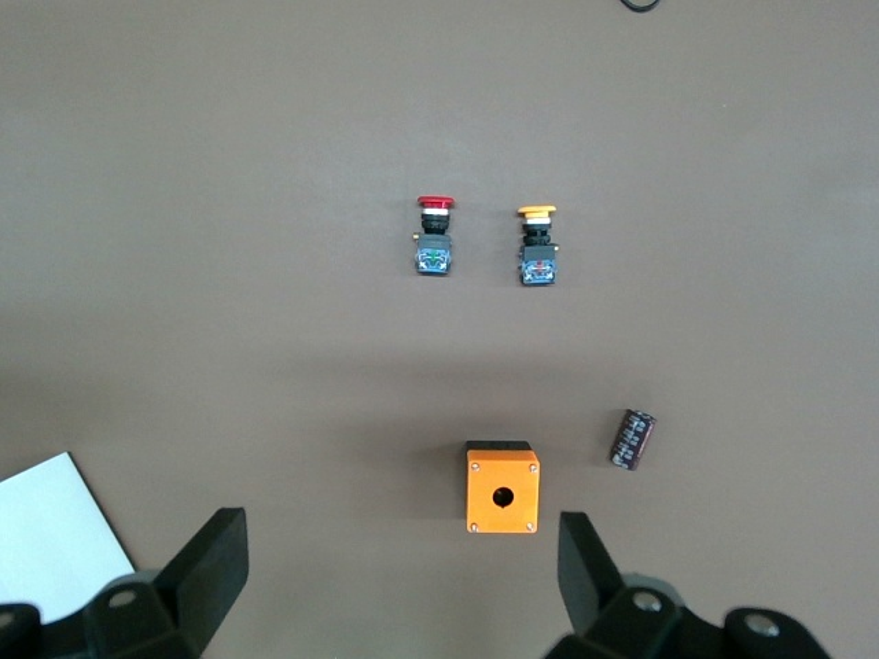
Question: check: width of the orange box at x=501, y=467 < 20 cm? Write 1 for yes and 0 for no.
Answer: 1

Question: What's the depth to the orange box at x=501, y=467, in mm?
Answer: 540 mm

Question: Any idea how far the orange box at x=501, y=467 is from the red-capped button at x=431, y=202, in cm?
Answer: 27.7 cm

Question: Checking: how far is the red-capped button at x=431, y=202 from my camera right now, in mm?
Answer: 536 mm

